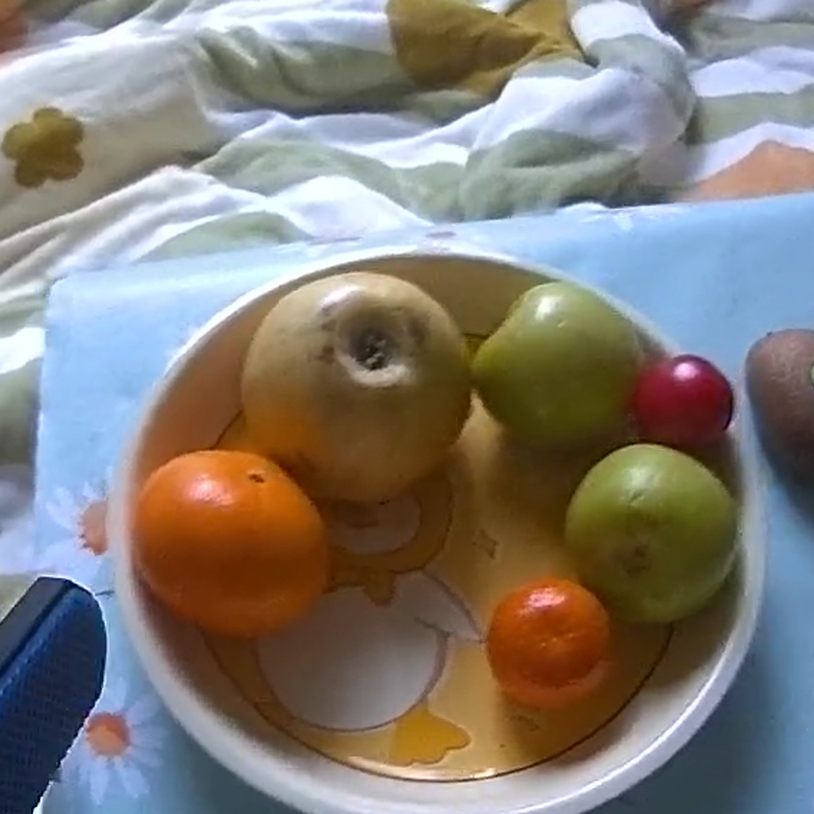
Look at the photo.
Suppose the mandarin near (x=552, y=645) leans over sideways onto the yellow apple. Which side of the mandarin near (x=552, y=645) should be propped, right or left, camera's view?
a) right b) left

b) left

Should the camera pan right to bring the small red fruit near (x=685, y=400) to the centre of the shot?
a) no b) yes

b) yes

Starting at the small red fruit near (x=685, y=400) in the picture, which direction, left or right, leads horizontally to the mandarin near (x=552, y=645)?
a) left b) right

a) left

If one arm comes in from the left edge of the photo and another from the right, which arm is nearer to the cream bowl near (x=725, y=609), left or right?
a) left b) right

b) right

